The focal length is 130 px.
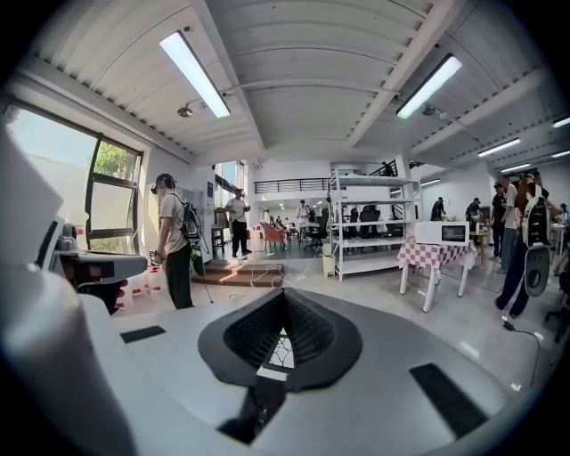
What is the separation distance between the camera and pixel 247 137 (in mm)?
2462

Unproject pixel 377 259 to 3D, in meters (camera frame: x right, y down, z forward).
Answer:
(1.916, 0.710, 2.492)

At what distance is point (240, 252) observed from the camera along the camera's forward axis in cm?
368.9

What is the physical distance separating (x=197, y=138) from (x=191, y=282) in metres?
2.883

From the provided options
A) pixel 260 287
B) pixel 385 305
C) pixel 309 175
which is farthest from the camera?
pixel 309 175

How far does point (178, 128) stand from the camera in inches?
67.86

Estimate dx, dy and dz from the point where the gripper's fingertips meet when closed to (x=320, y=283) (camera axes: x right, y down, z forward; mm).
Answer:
(591, 942, 2079)

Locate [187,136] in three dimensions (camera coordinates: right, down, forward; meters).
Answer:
(-1.955, -1.770, 2.025)

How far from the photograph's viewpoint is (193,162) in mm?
2827

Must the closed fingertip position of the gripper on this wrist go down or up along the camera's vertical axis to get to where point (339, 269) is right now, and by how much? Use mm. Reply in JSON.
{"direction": "down", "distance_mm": 712}

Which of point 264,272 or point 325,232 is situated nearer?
point 264,272

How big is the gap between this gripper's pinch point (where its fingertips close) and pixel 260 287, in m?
2.293

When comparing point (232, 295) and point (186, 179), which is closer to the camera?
point (232, 295)

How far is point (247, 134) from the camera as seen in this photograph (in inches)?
92.57

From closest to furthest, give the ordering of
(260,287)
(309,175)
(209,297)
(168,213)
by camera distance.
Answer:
1. (168,213)
2. (209,297)
3. (260,287)
4. (309,175)

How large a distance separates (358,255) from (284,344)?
3.006m

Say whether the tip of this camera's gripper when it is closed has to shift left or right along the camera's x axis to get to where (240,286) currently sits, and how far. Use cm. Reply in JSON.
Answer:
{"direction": "left", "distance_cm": 78.8}

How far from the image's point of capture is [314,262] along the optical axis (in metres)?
2.750

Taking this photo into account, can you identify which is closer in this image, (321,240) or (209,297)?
(209,297)

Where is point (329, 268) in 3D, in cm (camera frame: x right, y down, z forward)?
(83.3, 81.2, 244.3)

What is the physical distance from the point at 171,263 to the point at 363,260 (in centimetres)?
313.2

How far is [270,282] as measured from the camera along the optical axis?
2.167 metres

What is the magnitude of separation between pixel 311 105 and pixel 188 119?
2.012m

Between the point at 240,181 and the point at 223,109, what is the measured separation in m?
3.991

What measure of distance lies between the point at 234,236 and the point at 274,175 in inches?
126.14

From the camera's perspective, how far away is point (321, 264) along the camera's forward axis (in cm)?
273.3

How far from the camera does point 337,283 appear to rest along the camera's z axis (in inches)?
82.99
